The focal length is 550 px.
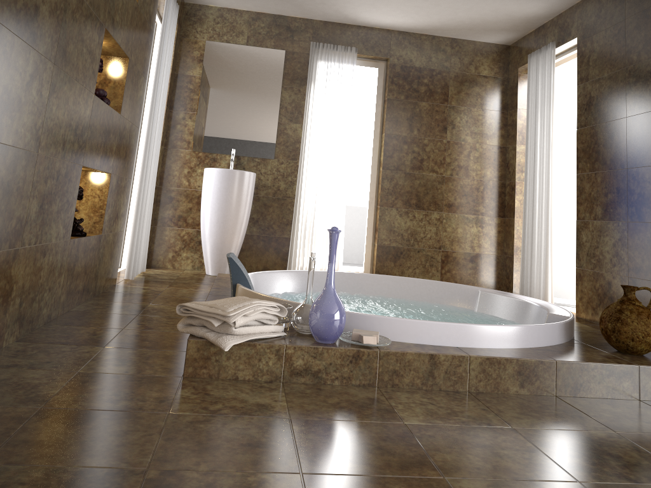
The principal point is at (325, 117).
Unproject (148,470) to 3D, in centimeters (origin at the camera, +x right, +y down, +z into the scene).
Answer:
(-38, 76, 118)

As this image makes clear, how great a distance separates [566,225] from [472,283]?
103 centimetres

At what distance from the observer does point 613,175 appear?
3868mm

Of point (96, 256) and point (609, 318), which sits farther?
point (96, 256)

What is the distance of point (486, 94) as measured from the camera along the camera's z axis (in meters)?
5.61

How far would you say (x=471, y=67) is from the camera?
5637mm

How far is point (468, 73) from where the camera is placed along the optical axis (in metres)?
5.63

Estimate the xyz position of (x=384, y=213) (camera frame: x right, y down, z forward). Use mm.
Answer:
(563, 921, 5261)

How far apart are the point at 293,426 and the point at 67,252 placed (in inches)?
63.2

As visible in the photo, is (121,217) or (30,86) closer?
(30,86)

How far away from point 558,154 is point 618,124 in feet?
4.60

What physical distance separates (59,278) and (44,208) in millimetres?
477

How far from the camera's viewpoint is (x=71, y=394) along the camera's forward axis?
1.59 metres

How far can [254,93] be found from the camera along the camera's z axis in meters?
5.27

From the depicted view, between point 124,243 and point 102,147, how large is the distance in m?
1.95

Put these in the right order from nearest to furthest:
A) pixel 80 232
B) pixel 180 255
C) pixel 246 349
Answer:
pixel 246 349
pixel 80 232
pixel 180 255

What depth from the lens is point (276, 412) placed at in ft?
5.21

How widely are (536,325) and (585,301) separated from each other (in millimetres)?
2119

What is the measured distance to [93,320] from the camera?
2.57 meters

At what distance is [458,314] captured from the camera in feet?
10.6

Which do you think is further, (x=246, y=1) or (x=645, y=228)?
(x=246, y=1)

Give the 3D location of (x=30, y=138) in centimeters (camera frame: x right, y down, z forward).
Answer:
(-109, 8, 203)

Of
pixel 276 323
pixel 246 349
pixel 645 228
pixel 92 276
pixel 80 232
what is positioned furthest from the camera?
pixel 645 228
